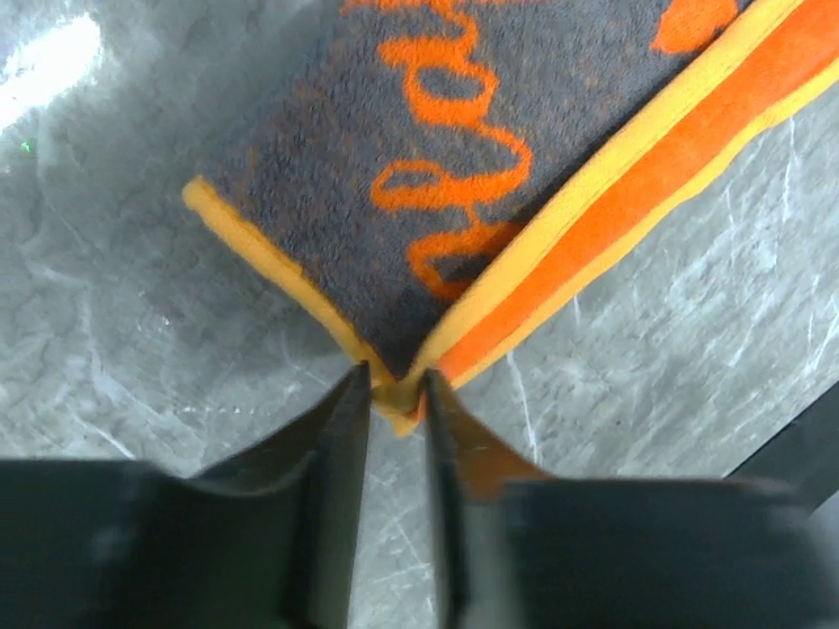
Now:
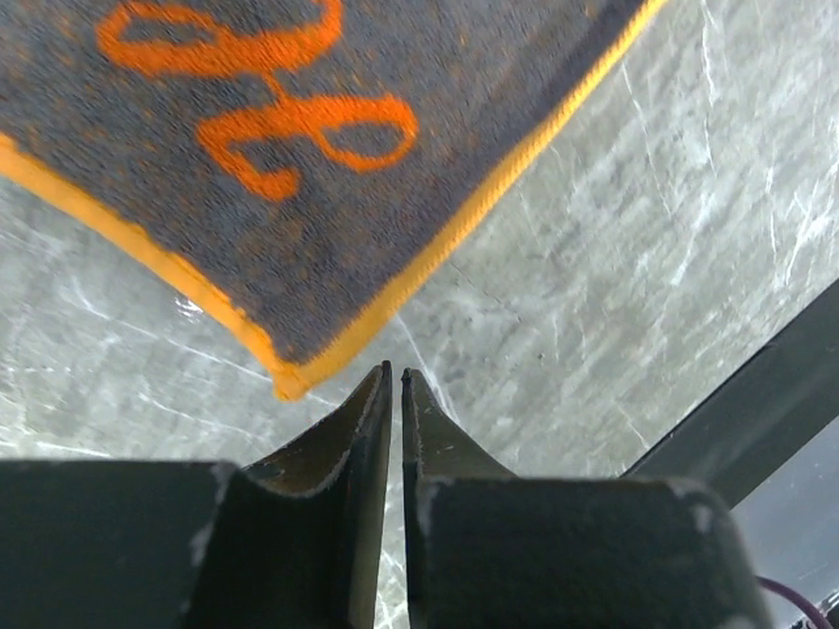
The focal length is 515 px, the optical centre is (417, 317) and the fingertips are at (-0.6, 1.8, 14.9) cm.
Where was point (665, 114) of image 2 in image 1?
[749, 227]
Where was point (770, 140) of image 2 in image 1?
[820, 253]
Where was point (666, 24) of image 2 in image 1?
[763, 159]
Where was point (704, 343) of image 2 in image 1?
[744, 418]
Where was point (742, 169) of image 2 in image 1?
[797, 274]
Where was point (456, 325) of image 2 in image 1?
[561, 391]
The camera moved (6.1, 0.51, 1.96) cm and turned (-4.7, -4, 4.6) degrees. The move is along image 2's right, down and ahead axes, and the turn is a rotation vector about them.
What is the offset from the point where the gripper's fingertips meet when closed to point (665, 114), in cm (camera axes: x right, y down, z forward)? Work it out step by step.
Match in image 1: (749, 227)
Lens distortion: small
Without the rotation = (749, 227) rotated by (4.7, 4, -4.6) degrees = (799, 147)
Parallax in x = 799 - 665 = 134 px
Pixels from centre = 799 - 417 = 382 px
Depth = (focal length · move right - pixels from centre · move ahead) / parallax = (515 · 6.1 - 382 · 1.96) / 134 = (3141.5 - 748.72) / 134 = 2392.78 / 134 = 17.9 cm
Right of the camera ≈ 8.7 cm
Down from the camera ≈ -7.1 cm
Offset = (right, down, depth) - fingertips = (8.7, -7.1, 17.9) - (-0.6, 1.8, 14.9) = (9.3, -8.9, 3.0) cm
Between the fingers? no
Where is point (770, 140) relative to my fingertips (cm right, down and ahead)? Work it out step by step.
Match in image 1: (820, 253)
Lens distortion: small
Without the rotation = (820, 253) rotated by (4.7, 4, -4.6) degrees = (880, 168)
Parallax in x = 880 - 770 = 110 px
Pixels from centre = 880 - 417 = 463 px
Depth = (focal length · move right - pixels from centre · move ahead) / parallax = (515 · 6.1 - 463 · 1.96) / 110 = (3141.5 - 907.48) / 110 = 2234.02 / 110 = 20.3 cm
Right of the camera ≈ 14.1 cm
Down from the camera ≈ -7.1 cm
Offset = (right, down, depth) - fingertips = (14.1, -7.1, 20.3) - (-0.6, 1.8, 14.9) = (14.7, -8.9, 5.4) cm
Between the fingers? no
